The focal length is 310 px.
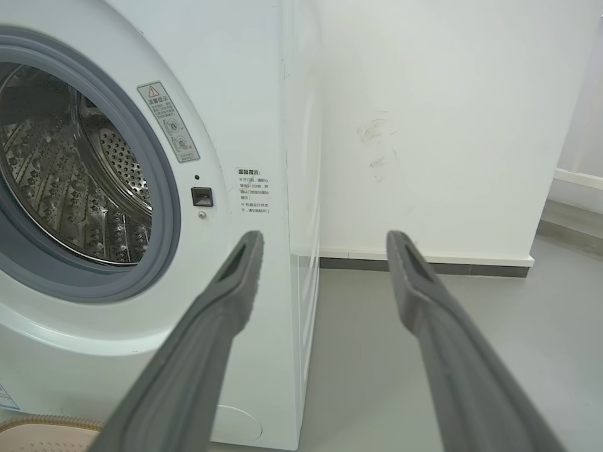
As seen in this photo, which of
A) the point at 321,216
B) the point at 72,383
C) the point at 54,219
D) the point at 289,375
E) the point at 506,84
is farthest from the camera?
the point at 321,216

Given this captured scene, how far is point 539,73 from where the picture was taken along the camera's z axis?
0.73m

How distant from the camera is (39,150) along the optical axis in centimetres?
64.9

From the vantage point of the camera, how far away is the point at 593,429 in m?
0.53

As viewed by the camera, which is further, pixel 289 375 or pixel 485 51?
pixel 485 51

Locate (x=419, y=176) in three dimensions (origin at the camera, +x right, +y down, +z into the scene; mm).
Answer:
(348, -146, 895)

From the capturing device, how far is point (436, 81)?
77.8 cm

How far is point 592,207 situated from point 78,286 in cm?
182.9

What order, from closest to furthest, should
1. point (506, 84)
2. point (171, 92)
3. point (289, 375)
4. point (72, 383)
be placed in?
point (171, 92) < point (289, 375) < point (72, 383) < point (506, 84)

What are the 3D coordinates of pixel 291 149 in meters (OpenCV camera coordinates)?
(-0.010, -0.079, 0.322)

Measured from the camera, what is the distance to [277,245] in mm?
351

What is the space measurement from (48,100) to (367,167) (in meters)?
0.76

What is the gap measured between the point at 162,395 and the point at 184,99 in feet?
1.01

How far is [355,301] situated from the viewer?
3.028 feet

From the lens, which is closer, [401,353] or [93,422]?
[93,422]

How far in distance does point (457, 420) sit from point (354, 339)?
0.78 metres

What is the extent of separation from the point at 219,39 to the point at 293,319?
12.67 inches

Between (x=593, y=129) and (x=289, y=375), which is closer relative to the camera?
(x=289, y=375)

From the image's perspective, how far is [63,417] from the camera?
1.541 feet

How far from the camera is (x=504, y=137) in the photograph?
2.647 feet

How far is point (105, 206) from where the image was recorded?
776 millimetres

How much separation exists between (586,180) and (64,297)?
1798 mm

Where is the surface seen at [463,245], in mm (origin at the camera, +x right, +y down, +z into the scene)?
(519, 63, 963)
